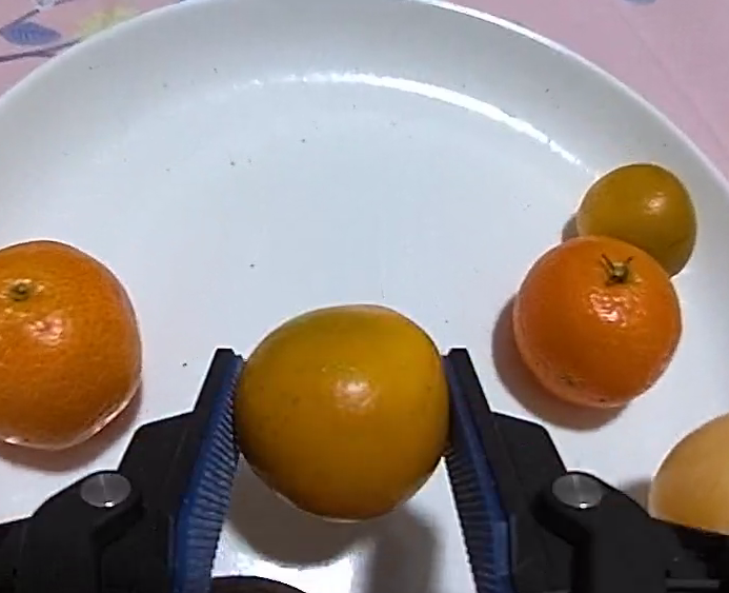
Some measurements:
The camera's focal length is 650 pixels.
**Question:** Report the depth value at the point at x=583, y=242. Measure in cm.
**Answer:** 16.0

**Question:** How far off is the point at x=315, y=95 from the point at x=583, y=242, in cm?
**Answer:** 10.5

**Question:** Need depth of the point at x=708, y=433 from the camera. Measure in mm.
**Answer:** 139

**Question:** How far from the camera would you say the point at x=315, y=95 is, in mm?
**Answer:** 211

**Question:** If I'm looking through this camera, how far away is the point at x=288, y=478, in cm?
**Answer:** 11.1

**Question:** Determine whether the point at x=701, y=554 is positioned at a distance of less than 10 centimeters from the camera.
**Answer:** yes

